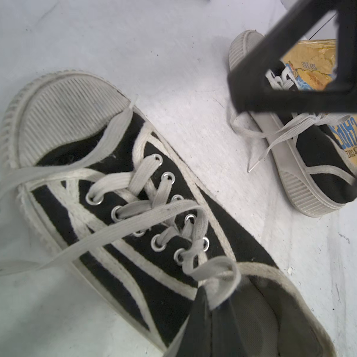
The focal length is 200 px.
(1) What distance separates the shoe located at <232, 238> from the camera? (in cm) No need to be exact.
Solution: Roughly 12 centimeters
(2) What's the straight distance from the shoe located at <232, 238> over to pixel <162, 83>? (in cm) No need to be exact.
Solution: Roughly 16 centimeters
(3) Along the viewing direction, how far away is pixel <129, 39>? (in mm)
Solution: Roughly 203 millimeters
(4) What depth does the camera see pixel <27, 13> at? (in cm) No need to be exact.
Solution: Roughly 17 centimeters
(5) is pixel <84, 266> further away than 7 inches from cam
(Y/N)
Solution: N
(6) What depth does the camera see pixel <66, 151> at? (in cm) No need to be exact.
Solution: Roughly 12 centimeters
